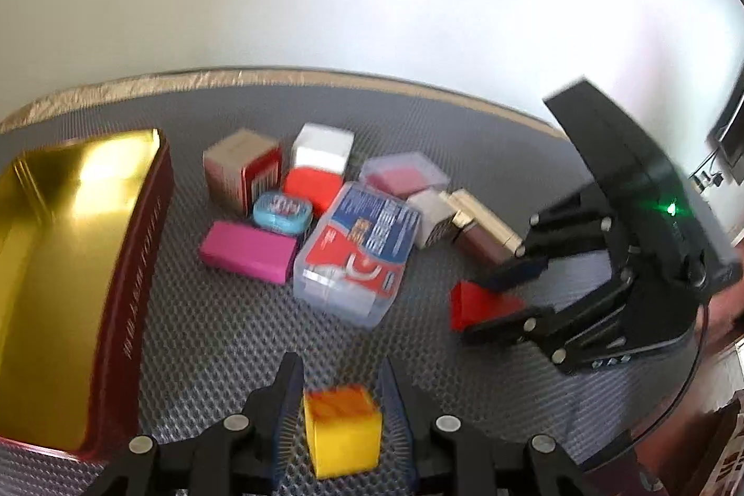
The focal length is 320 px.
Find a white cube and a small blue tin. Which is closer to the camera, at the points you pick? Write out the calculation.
White cube: at (321, 148), depth: about 26.2 cm
Small blue tin: at (278, 212), depth: about 22.4 cm
Comparison: 22.4 < 26.2
Answer: small blue tin
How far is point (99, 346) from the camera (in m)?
0.12
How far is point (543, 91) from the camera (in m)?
0.49
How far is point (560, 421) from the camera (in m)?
0.19
